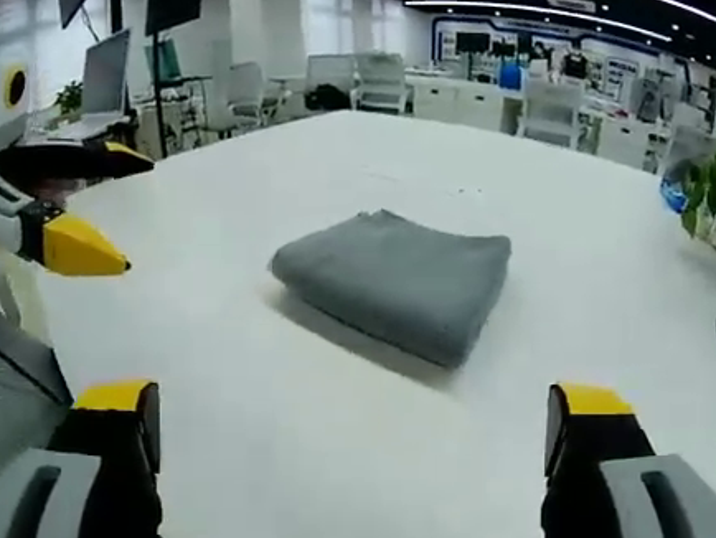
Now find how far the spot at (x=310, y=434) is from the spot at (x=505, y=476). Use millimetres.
134 millimetres
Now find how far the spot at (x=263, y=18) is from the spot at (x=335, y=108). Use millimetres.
2240 millimetres
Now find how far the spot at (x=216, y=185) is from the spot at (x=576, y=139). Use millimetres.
2509 millimetres
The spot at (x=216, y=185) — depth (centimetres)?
59.4 centimetres
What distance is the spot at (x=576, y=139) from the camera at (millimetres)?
2074 millimetres
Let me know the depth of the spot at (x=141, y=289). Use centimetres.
33.8 centimetres
